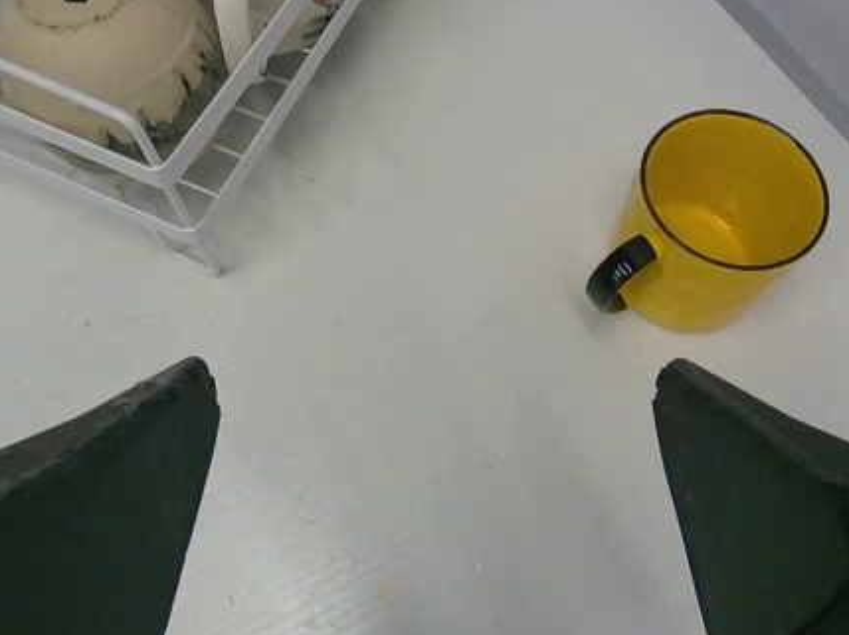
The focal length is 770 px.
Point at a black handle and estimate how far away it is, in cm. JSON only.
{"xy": [636, 254], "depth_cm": 35.2}
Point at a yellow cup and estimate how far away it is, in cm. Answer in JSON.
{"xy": [729, 198], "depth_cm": 42.0}
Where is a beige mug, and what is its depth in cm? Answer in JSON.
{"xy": [99, 20], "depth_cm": 32.4}
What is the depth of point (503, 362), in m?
0.406
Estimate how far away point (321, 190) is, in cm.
44.9
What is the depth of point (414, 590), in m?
0.356
